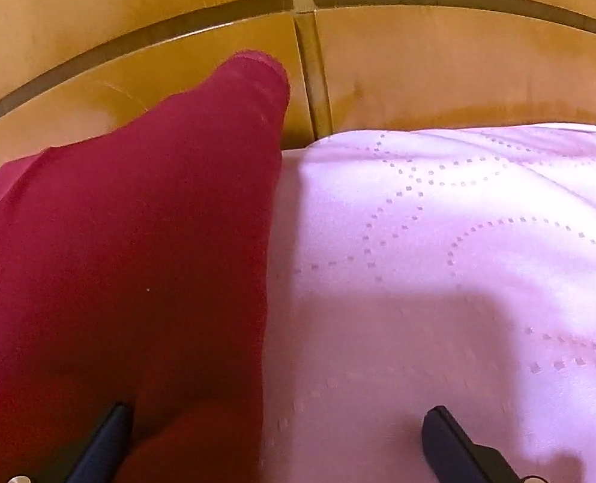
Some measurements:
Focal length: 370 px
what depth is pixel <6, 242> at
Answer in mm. Around 160 millimetres
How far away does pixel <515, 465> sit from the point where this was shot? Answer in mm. Around 91 millimetres
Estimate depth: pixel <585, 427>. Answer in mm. Around 93 millimetres
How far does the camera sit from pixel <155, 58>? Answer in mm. Around 317 millimetres
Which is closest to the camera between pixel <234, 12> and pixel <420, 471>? Pixel <420, 471>
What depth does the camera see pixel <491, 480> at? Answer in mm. Around 65 millimetres
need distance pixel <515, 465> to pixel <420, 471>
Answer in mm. Around 35 millimetres
